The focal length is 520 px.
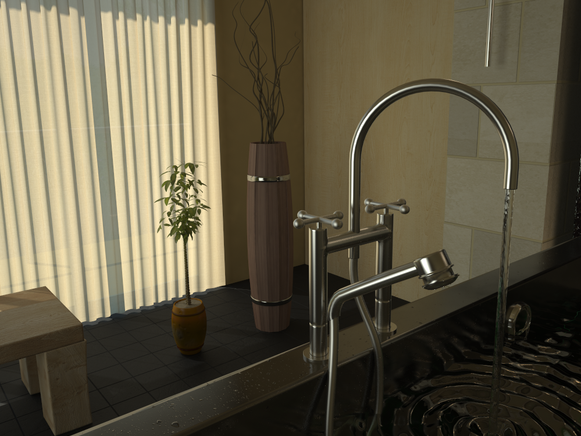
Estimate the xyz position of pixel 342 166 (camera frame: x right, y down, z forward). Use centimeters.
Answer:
(34, -34, 334)

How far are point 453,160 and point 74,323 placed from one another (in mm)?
1699

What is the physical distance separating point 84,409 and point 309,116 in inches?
90.4

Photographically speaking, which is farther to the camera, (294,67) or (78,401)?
(294,67)

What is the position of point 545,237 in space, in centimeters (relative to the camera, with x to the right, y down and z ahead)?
(102, 8, 206)

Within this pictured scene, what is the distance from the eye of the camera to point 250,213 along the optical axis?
2.58 m

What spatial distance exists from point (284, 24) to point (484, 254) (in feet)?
6.53

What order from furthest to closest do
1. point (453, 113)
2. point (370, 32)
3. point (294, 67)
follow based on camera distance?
1. point (294, 67)
2. point (370, 32)
3. point (453, 113)

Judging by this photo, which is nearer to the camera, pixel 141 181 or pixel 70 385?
pixel 70 385

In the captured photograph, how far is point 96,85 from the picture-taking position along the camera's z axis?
2.64 meters

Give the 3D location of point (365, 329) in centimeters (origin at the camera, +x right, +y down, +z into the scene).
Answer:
(14, 21, 99)

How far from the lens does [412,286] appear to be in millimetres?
3032

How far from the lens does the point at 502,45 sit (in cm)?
205

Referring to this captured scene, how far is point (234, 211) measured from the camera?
3.33m

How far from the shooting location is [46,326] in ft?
6.07

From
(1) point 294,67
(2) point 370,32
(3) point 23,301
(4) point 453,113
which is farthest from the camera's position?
(1) point 294,67

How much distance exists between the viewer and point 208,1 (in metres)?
2.94

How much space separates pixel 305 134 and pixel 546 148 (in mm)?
1853

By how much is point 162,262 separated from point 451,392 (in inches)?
91.5

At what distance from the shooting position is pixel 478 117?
7.16 feet

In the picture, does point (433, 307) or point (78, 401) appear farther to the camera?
point (78, 401)

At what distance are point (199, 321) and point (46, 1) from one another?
1673mm

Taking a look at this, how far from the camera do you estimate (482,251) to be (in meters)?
2.27
